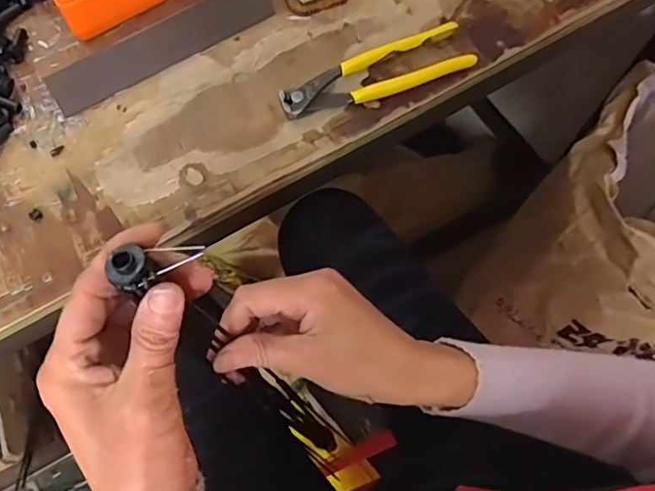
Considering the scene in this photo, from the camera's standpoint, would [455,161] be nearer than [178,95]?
No

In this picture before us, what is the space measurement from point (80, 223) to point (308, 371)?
0.798ft

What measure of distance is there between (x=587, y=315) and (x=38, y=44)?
66.7 centimetres

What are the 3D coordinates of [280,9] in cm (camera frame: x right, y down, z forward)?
(-4.7, -22.3, 51.4)

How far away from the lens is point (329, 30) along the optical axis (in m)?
0.505

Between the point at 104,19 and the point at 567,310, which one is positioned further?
the point at 567,310

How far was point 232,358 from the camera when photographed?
31.4cm

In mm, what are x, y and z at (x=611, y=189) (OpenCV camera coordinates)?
(287, -58, 608)

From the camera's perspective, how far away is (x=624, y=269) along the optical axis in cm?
60.9

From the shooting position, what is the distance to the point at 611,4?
507 millimetres

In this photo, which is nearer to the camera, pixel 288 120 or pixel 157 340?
pixel 157 340

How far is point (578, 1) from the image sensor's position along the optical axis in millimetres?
505

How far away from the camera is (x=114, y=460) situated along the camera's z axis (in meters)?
0.233

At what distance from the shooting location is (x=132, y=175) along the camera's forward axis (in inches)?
17.84

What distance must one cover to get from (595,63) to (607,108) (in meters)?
0.183

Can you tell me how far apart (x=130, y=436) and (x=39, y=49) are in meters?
0.428

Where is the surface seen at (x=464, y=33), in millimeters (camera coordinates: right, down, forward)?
(116, -186, 499)

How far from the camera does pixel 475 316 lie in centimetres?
88.2

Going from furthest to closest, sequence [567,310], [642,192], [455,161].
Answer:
1. [455,161]
2. [642,192]
3. [567,310]

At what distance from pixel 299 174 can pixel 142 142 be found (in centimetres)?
14.3

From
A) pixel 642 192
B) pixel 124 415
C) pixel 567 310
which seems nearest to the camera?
pixel 124 415

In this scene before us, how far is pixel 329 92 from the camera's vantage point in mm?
482

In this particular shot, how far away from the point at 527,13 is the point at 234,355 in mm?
396
